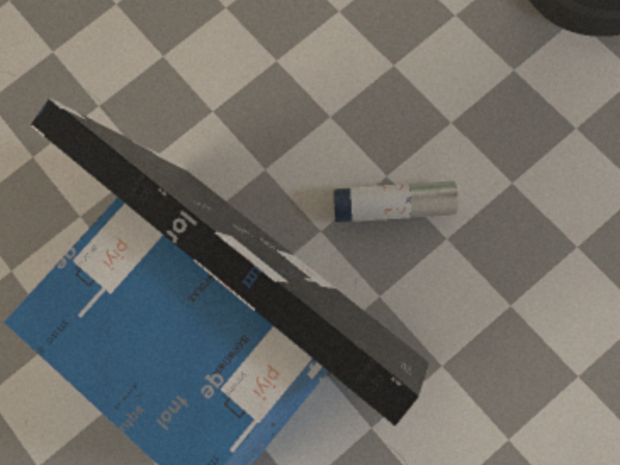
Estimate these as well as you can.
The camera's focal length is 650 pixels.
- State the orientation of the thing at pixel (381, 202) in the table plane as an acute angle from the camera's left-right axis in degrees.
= 3
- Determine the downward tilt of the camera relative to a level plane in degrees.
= 73
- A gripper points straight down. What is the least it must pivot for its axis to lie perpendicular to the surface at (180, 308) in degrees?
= 0
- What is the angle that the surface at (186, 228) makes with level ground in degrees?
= 13
